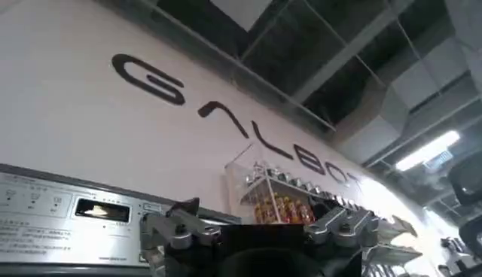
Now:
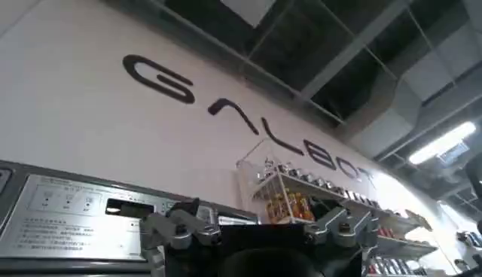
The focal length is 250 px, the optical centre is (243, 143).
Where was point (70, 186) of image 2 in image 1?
[36, 185]
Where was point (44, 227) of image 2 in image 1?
[3, 229]
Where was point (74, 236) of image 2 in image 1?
[38, 239]
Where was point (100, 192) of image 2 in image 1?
[70, 192]
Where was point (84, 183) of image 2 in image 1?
[53, 182]
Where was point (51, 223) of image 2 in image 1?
[11, 225]
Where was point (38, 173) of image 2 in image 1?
[1, 170]
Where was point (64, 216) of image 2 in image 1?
[27, 217]
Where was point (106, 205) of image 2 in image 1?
[77, 206]
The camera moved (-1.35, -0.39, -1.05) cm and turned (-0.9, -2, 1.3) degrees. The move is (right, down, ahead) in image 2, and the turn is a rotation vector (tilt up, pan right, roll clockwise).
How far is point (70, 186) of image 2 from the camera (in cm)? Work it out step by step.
In image 1: (36, 185)
Lens distortion: small
With the camera's turn undone = (36, 185) rotated by (0.9, 2, -1.3) degrees = (52, 184)
Disparity in x = 52 - 70 = -18 px
Pixels from centre = 52 - 243 = -191 px
Depth = (focal length * move right - pixels from centre * move ahead) / disparity = (250 * (-1.35) - (-191) * (-1.05)) / (-18) = (-337.5 - 200.55) / (-18) = -538.05 / (-18) = 29.9 cm
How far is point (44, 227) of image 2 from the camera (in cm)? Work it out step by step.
In image 1: (3, 229)
Lens distortion: small
With the camera's turn undone = (3, 229) rotated by (0.9, 2, -1.3) degrees = (22, 227)
Disparity in x = 22 - 44 = -22 px
Pixels from centre = 22 - 243 = -221 px
Depth = (focal length * move right - pixels from centre * move ahead) / disparity = (250 * (-1.35) - (-221) * (-1.05)) / (-22) = (-337.5 - 232.05) / (-22) = -569.55 / (-22) = 25.9 cm
